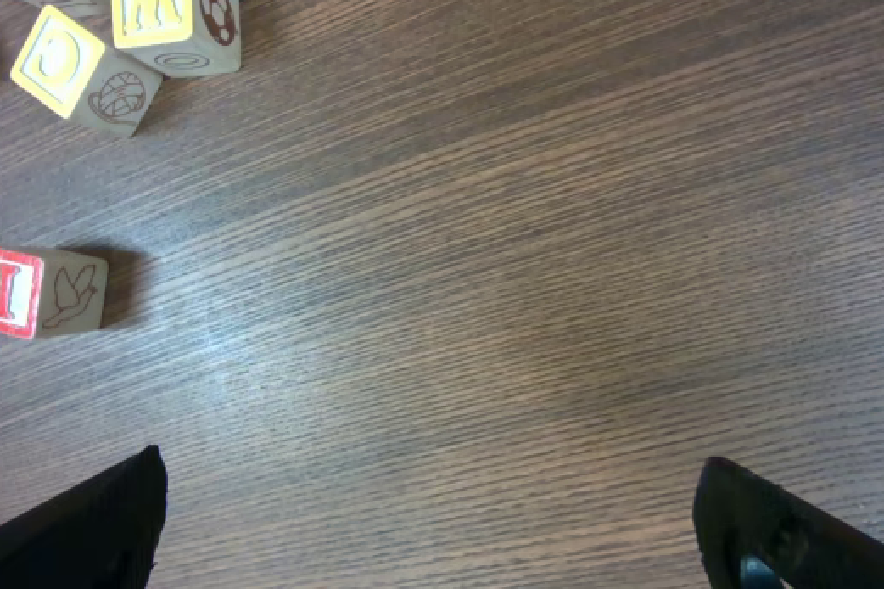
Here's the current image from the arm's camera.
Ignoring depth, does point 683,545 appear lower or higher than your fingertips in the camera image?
Point 683,545 is lower in the camera image.
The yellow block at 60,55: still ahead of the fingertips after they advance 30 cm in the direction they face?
no
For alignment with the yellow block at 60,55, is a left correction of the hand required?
yes
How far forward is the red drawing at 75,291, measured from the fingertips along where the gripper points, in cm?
11.3 cm or so.
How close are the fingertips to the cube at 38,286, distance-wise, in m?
It measures 0.171 m.
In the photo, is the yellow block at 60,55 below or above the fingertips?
The yellow block at 60,55 appears above the fingertips in the photo.
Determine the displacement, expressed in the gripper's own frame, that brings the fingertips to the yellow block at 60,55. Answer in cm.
You'd move 12.8 cm left, 6.4 cm up and 12.9 cm forward.
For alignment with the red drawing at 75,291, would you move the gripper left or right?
The answer is left.
